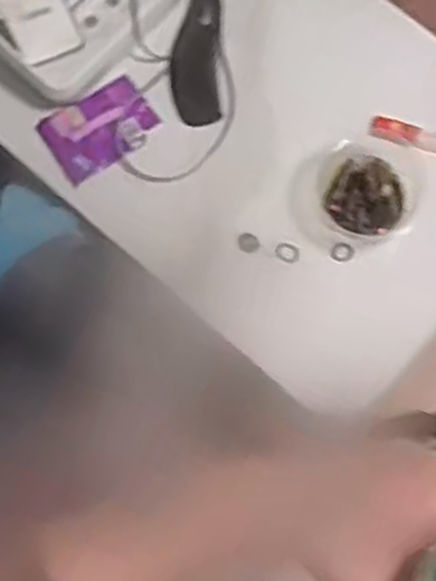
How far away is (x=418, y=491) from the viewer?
14.37 inches

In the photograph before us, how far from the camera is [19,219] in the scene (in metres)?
0.879

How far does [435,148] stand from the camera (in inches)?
33.43

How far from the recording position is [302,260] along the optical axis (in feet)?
2.743

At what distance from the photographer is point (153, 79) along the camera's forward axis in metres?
0.903

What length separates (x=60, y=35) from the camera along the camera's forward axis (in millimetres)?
863

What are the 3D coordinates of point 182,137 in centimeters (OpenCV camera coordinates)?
(-3.5, -15.8, 88.5)

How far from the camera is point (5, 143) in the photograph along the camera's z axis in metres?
0.900

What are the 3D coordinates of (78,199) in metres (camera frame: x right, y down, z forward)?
(-0.138, -0.092, 0.867)

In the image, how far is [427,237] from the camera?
2.671 feet

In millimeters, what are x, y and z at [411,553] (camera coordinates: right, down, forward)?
(84, 114, 361)

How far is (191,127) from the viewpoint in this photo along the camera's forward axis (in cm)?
88.9

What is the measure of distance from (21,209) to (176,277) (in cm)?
18.3

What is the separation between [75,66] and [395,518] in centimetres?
64.2

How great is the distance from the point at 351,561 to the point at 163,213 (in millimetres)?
543
